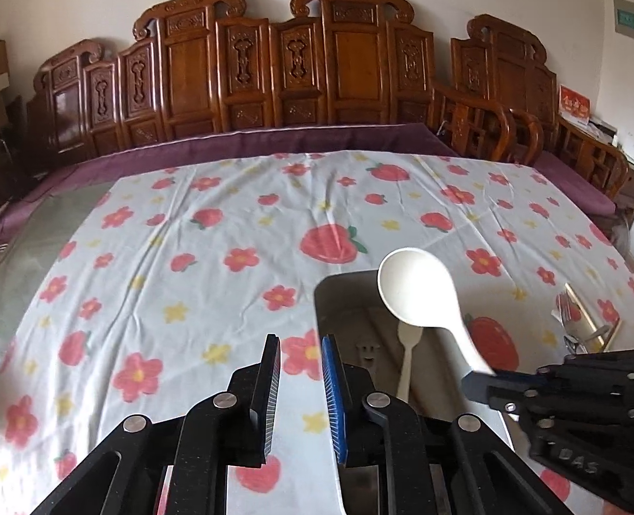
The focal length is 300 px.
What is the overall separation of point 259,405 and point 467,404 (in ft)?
0.734

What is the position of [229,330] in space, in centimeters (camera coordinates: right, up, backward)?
(-8.6, -7.2, -28.0)

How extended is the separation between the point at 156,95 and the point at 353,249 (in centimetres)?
120.3

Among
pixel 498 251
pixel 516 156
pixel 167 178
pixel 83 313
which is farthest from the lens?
pixel 516 156

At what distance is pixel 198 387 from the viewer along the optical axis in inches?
9.08

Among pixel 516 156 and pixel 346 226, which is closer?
pixel 346 226

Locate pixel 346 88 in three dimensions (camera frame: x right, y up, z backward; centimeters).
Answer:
(12.8, 69.8, -108.2)

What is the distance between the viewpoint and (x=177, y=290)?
12.54 inches

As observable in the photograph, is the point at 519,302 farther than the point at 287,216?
No

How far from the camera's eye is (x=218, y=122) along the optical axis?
1.111 m

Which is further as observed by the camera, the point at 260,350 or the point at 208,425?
the point at 260,350

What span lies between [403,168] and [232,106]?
0.859 m

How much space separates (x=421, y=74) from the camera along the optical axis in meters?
1.056

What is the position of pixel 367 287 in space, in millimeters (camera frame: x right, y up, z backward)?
(47, -28, -276)

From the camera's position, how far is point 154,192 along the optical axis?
50.6 centimetres

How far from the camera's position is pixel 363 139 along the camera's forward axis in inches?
39.08

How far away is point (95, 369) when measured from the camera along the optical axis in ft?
0.757

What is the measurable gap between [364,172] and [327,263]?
261mm

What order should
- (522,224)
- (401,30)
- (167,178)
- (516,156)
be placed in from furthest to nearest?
(401,30)
(516,156)
(167,178)
(522,224)

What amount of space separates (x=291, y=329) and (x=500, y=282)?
0.875 feet

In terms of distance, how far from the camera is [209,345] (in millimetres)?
265

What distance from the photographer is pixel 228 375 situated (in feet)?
0.797

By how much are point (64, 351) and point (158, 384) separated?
14.8cm
